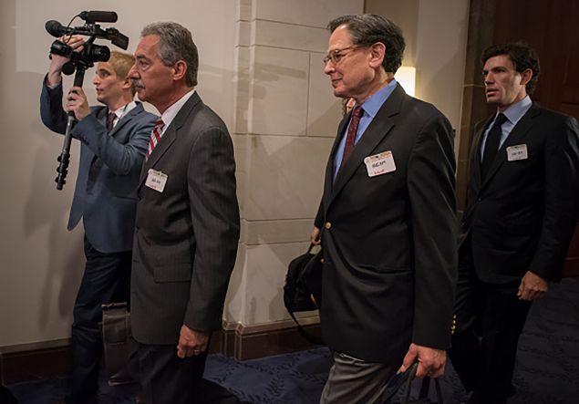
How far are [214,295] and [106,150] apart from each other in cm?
84

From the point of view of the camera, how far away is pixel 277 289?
3.31 metres

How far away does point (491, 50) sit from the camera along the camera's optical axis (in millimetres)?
2684

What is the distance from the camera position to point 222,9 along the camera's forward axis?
10.1 ft

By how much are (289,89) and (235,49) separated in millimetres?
385

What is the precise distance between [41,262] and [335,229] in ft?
6.15

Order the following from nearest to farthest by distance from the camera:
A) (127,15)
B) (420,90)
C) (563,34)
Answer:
(127,15) < (420,90) < (563,34)

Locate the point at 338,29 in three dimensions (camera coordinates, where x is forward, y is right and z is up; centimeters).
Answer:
(170, 15, 54)

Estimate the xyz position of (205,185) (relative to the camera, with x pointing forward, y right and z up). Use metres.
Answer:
(1.71, -0.27, 0.05)

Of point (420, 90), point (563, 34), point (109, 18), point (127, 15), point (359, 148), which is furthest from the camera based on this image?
point (563, 34)

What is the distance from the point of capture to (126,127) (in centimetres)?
247

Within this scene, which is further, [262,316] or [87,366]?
[262,316]

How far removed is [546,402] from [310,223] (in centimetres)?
164

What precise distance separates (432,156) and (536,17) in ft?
13.3

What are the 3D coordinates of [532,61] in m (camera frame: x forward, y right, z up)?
(2.61, 1.17, 0.68)

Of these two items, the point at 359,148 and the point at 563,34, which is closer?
the point at 359,148

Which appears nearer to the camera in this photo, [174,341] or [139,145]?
[174,341]

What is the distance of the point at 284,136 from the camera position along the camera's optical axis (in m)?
3.19

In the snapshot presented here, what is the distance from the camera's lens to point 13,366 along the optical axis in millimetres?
2826

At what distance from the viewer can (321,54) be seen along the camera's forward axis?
3242mm

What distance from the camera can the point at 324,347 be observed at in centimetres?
354

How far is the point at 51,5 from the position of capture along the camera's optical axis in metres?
2.69

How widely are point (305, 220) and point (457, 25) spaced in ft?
6.55
